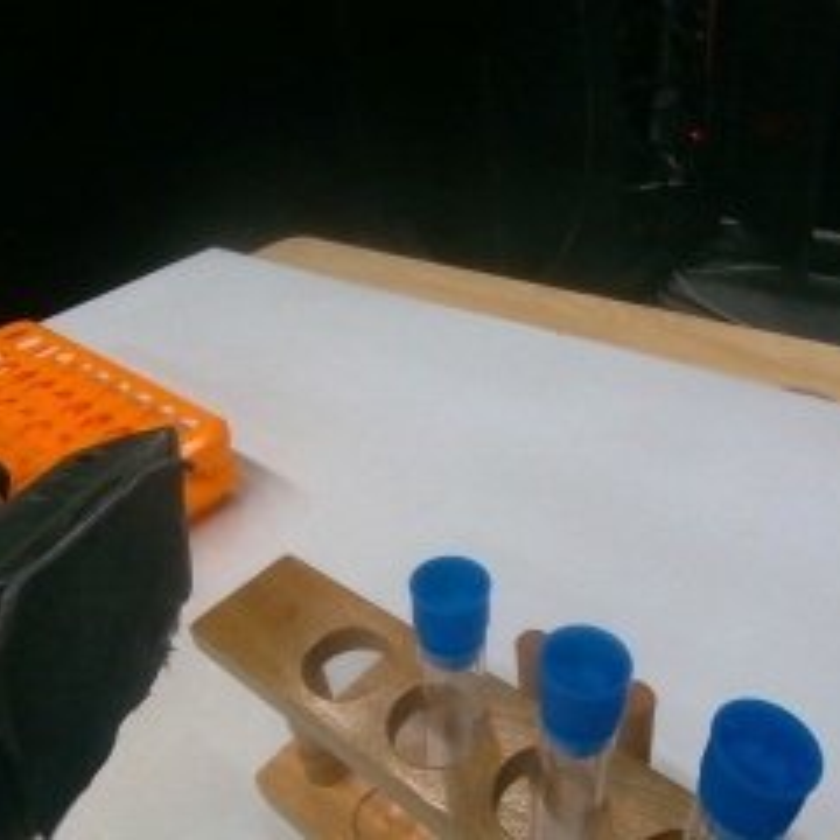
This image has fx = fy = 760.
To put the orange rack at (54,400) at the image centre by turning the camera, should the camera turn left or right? Left
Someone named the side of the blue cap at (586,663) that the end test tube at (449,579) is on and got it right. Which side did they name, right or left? Left
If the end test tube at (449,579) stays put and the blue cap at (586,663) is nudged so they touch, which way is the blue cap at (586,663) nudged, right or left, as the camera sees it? Left
